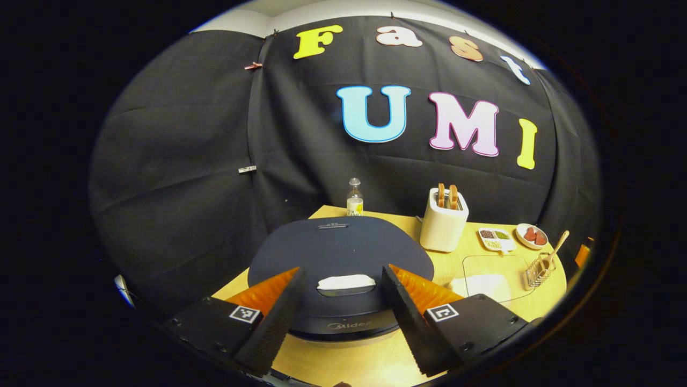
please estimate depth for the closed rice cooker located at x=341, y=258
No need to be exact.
0.18 m
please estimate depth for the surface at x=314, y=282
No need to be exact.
0.15 m
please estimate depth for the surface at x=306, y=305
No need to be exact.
0.12 m
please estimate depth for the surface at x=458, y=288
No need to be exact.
0.27 m
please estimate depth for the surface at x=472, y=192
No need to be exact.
0.62 m
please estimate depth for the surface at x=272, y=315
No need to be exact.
0.07 m
